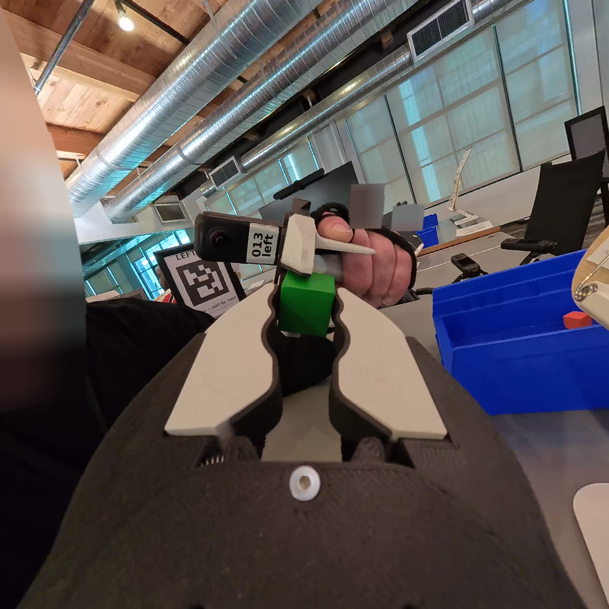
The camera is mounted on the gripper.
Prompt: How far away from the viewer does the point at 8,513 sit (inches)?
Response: 9.6 in

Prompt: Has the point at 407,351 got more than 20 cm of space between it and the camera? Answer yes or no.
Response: No

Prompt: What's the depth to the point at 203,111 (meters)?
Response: 3.621 m

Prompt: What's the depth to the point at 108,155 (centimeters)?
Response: 321.1 cm

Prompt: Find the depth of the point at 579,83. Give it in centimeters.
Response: 342.0 cm

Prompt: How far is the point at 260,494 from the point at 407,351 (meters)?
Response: 0.061 m

